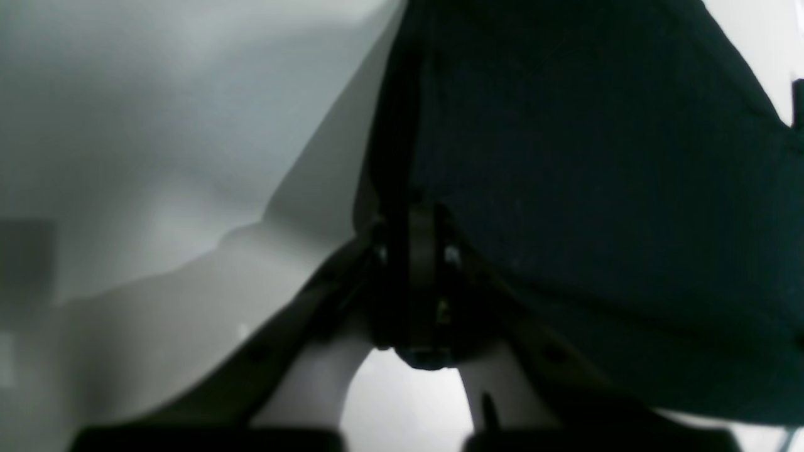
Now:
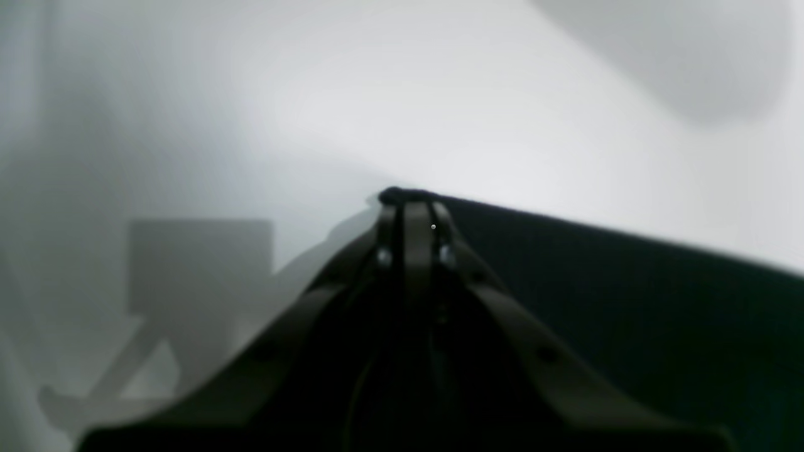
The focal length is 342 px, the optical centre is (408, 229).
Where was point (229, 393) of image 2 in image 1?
on the gripper
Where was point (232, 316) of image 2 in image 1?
out of view
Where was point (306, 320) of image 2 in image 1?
on the gripper
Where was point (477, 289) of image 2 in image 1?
on the gripper
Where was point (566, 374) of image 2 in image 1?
on the gripper
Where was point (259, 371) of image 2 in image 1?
on the gripper
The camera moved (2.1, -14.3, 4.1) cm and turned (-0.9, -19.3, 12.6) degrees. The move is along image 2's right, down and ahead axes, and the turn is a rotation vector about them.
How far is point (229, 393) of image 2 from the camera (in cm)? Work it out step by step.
Same point in image 1: it moves with the camera, so can't triangulate
Depth by eye ≈ 5.4 cm
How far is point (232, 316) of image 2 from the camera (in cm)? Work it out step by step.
Same point in image 1: out of view, so can't triangulate
Depth by eye ≈ 12.2 cm
